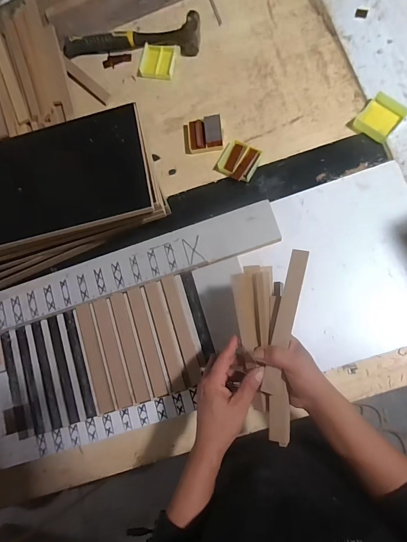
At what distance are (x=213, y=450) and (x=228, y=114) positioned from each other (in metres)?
0.579

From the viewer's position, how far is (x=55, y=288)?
52.8cm

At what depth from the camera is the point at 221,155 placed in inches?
23.01

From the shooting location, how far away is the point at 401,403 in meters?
1.083

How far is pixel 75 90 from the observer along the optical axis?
2.187 feet

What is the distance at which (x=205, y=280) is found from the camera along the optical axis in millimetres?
505

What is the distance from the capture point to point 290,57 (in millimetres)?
613

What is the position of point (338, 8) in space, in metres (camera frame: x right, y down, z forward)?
(0.257, -0.489, 0.609)

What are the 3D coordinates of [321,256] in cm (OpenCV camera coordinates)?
(19.7, -2.0, 49.1)

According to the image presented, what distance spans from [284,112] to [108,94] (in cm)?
35.4

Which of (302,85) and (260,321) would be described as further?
(302,85)

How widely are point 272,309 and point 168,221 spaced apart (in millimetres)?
290

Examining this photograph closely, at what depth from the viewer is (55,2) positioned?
69.7 cm

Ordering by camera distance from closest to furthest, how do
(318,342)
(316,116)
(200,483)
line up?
(200,483) < (318,342) < (316,116)

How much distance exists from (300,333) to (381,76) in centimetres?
49.3

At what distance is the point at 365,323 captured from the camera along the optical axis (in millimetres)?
465

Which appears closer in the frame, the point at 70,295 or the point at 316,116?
the point at 70,295

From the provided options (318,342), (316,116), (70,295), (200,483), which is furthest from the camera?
(316,116)

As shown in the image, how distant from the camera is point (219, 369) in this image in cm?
36.6

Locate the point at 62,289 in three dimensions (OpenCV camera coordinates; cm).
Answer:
(-23.7, 3.6, 52.4)

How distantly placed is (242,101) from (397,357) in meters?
0.544

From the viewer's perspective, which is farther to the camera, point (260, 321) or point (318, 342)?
point (318, 342)

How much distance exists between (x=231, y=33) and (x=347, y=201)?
1.380 ft
